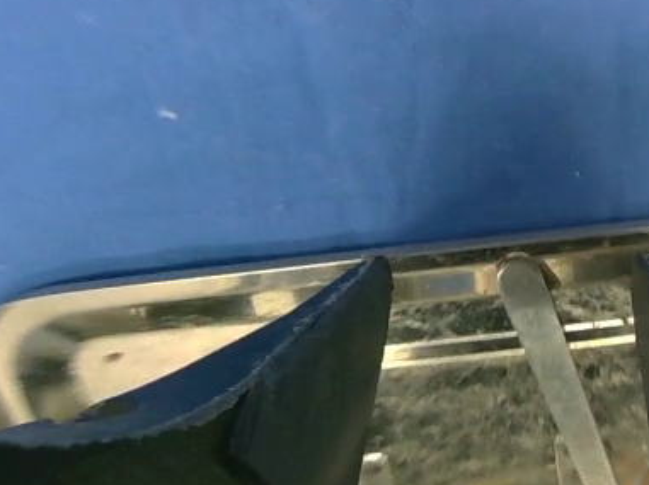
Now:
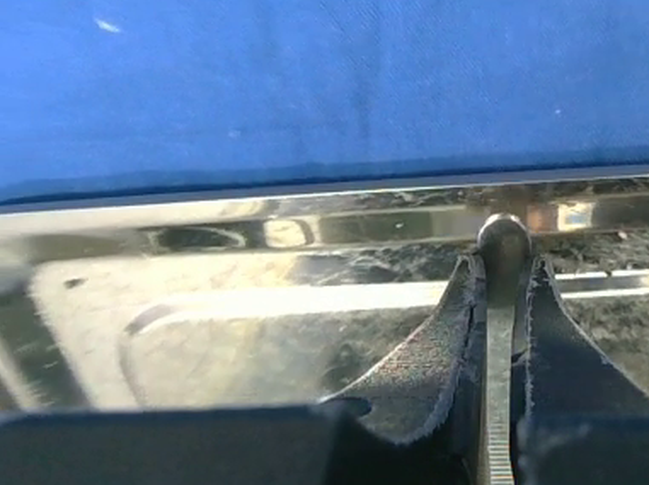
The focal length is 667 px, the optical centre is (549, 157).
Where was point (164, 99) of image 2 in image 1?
[216, 178]
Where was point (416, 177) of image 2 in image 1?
[449, 240]
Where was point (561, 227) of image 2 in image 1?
[580, 279]
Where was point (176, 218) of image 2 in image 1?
[221, 289]
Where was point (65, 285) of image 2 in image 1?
[106, 359]
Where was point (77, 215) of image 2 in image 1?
[126, 290]
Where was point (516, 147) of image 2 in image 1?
[540, 207]
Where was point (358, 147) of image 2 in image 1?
[395, 214]
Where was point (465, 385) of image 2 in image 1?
on the gripper
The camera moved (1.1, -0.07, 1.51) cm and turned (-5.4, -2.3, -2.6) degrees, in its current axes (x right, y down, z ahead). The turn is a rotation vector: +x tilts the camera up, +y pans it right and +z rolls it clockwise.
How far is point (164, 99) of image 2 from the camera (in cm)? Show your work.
Same point in image 1: (216, 178)
Lens distortion: small
With the camera's turn undone = (216, 178) rotated by (5.4, 2.3, 2.6) degrees = (249, 101)
Disparity in x = 249 - 164 = 85 px
Pixels from centre = 249 - 549 = -300 px
Depth = (focal length * move right - pixels from centre * move ahead) / disparity = (667 * 1.1 - (-300) * 1.51) / 85 = (733.7 - (-453)) / 85 = 1186.7 / 85 = 14.0 cm
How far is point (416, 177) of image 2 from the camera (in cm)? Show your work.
Same point in image 1: (449, 240)
Lens distortion: small
With the camera's turn undone = (449, 240) rotated by (5.4, 2.3, 2.6) degrees = (475, 173)
Disparity in x = 475 - 416 = 59 px
Pixels from centre = 475 - 549 = -74 px
Depth = (focal length * move right - pixels from centre * move ahead) / disparity = (667 * 1.1 - (-74) * 1.51) / 59 = (733.7 - (-111.74)) / 59 = 845.44 / 59 = 14.3 cm
